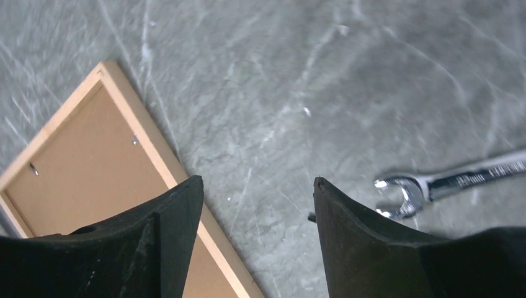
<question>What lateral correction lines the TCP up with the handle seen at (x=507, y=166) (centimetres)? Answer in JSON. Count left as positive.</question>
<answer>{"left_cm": -18.5}</answer>
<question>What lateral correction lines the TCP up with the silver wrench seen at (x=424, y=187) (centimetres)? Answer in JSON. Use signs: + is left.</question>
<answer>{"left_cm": -13.5}</answer>
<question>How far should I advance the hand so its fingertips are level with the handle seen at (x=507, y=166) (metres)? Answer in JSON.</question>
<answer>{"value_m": 0.037}</answer>
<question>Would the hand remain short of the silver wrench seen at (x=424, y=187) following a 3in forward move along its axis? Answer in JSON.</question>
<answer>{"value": false}</answer>
